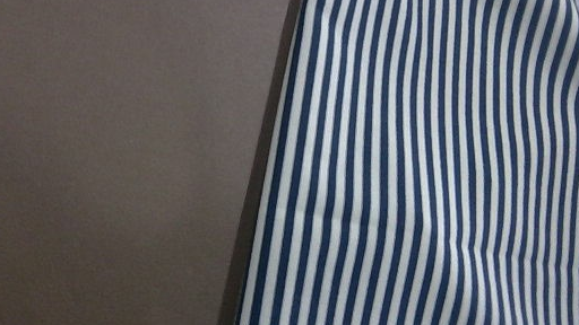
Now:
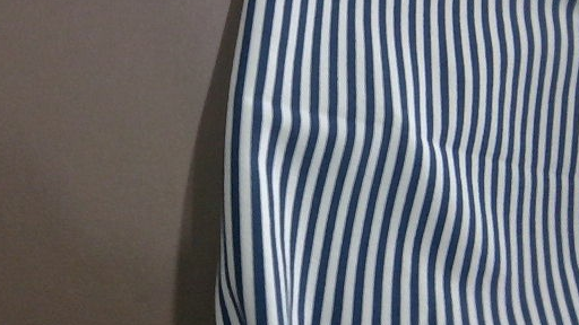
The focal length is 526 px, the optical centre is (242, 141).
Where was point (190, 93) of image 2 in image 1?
[226, 196]
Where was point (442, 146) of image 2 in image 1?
[470, 249]
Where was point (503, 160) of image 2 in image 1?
[529, 259]
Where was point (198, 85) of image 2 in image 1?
[234, 188]
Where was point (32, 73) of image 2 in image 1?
[77, 179]
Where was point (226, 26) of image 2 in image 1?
[262, 129]
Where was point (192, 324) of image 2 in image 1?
out of view
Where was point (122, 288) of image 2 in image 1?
out of view
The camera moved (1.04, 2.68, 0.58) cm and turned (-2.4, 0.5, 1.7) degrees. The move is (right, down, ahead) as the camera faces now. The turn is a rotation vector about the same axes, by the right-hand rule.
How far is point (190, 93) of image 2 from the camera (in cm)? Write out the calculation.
Match in image 1: (226, 196)
Lens distortion: small
Without the rotation = (226, 196) rotated by (2.4, -0.5, -1.7) degrees = (223, 174)
Shift in y = 174 - 93 = 81 px
Pixels from centre = 174 - 141 = 33 px
Depth = (focal length * move down - pixels from centre * move ahead) / shift = (526 * 2.68 - 33 * 0.58) / 81 = (1409.68 - 19.14) / 81 = 1390.54 / 81 = 17.2 cm
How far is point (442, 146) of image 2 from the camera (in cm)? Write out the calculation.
Match in image 1: (470, 249)
Lens distortion: small
Without the rotation = (470, 249) rotated by (2.4, -0.5, -1.7) degrees = (466, 219)
Shift in y = 219 - 146 = 73 px
Pixels from centre = 219 - 141 = 78 px
Depth = (focal length * move down - pixels from centre * move ahead) / shift = (526 * 2.68 - 78 * 0.58) / 73 = (1409.68 - 45.24) / 73 = 1364.44 / 73 = 18.7 cm
